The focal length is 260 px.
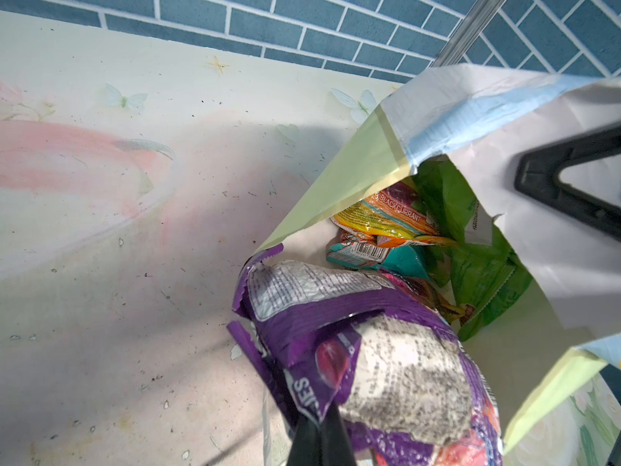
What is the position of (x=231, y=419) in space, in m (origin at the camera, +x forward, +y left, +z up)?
(0.202, 0.064, -0.141)

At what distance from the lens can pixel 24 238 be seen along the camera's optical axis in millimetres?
214

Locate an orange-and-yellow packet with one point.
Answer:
[391, 221]

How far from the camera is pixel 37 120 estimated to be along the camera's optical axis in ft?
0.870

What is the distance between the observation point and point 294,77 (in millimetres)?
459

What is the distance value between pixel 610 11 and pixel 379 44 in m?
0.349

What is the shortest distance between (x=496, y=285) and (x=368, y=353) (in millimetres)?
192

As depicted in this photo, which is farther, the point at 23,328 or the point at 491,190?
the point at 23,328

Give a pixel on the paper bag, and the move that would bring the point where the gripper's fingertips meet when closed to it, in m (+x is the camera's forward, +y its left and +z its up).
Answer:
[560, 262], offset (0.030, -0.117, 0.045)

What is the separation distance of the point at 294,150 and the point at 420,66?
45.3 centimetres

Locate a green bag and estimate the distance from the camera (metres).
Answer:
[476, 274], 0.229 metres

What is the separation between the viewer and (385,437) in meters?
0.076

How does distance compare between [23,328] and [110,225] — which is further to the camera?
[110,225]

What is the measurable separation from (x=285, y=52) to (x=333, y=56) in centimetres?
10.0

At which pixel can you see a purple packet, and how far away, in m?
[358, 343], 0.080 m

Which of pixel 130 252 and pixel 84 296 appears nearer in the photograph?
pixel 84 296

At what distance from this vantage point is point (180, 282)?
0.240 meters

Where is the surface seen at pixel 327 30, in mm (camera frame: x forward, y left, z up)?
(480, -31, 325)

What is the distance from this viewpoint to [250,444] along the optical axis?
199 mm

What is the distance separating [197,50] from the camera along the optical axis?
39.6 centimetres

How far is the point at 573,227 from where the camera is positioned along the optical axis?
116 mm

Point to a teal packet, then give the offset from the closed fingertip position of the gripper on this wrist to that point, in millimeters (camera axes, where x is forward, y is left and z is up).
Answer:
(379, 254), offset (178, -69, 36)
